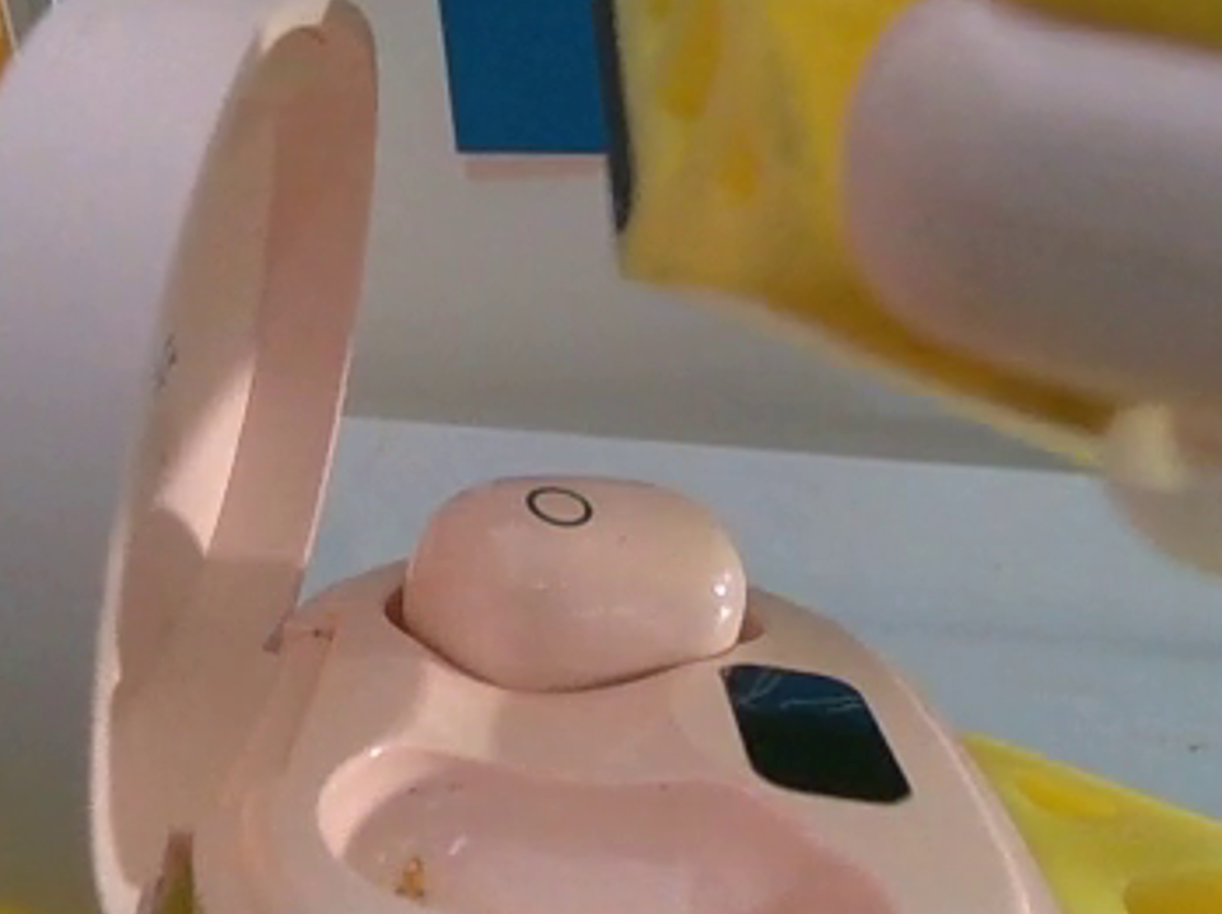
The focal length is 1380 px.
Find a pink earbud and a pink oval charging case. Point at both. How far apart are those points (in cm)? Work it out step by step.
Pink earbud: pixel (540, 583), depth ≈ 8.4 cm
Pink oval charging case: pixel (719, 905), depth ≈ 6.4 cm
Difference across the image ≈ 1.4 cm
Depth difference = 8.4 − 6.4 = 2.0 cm
Straight-line distance = √(difference across the image² + depth difference²) = √(1.4² + 2.0²) = 2.4 cm
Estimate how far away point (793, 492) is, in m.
0.635
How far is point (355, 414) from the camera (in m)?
0.841
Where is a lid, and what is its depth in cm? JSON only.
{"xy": [134, 295], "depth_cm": 4.9}
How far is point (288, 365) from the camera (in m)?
0.087
